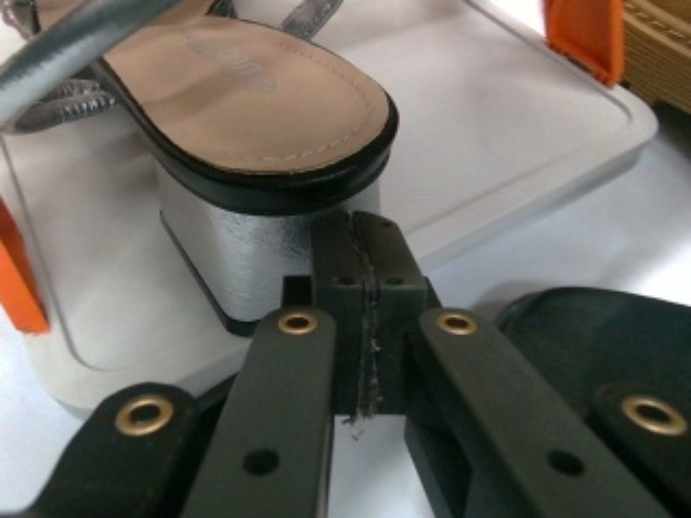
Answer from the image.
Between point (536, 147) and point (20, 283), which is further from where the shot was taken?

point (536, 147)

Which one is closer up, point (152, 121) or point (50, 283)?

point (152, 121)

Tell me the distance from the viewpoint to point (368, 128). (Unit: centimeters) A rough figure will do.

10

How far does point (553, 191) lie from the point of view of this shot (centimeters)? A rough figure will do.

17

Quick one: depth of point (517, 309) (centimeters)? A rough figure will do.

13

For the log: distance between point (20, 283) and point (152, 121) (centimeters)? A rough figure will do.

5

